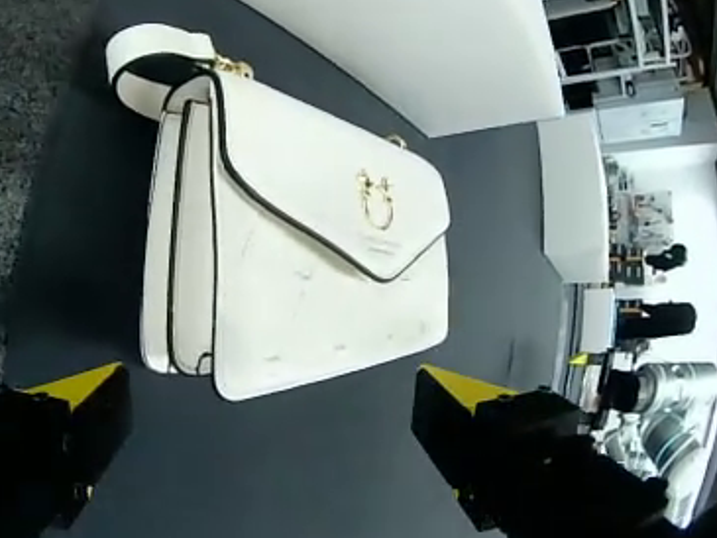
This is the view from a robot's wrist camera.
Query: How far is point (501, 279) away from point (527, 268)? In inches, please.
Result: 6.7
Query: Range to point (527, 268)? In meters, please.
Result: 0.741
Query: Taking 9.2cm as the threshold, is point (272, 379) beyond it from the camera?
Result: yes
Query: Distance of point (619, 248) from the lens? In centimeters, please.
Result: 515.7
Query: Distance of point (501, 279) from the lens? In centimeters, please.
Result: 60.5
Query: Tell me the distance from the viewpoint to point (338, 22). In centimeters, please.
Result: 23.3
